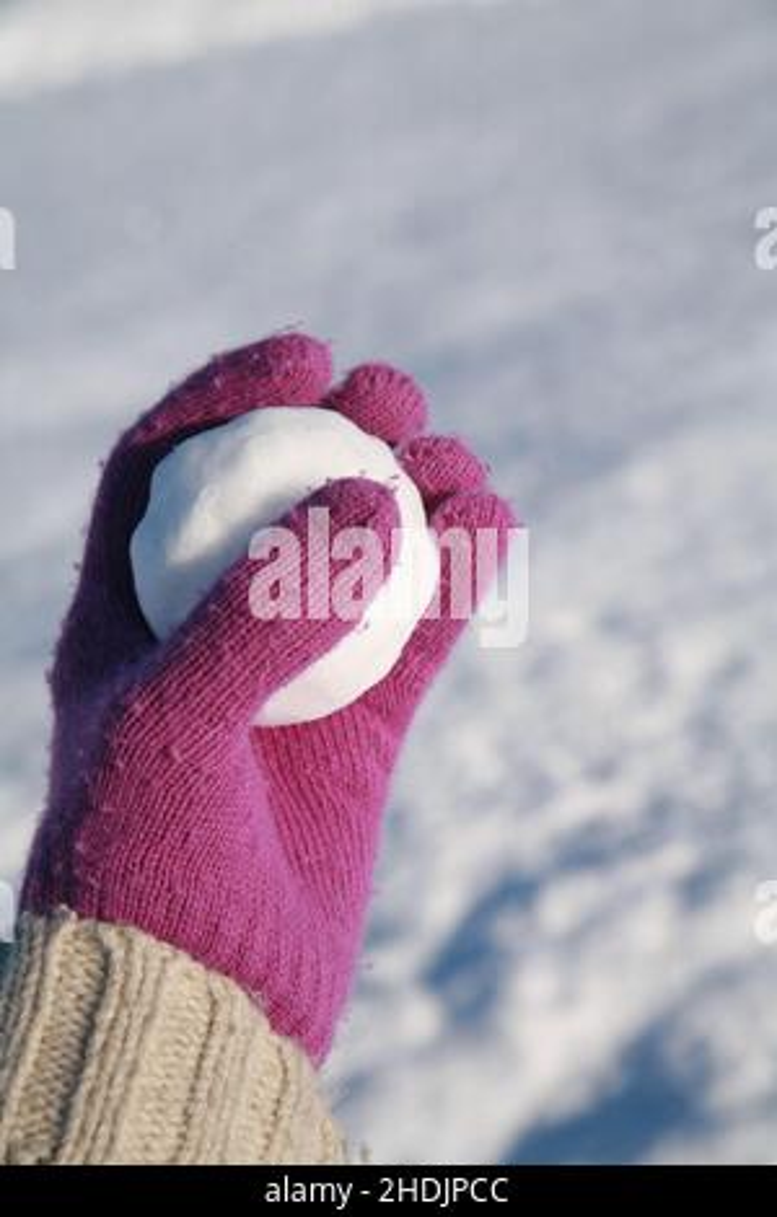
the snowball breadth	3.1 inches
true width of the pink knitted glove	3.5 inches
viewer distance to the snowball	22.3 inches
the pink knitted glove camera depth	21.6 inches
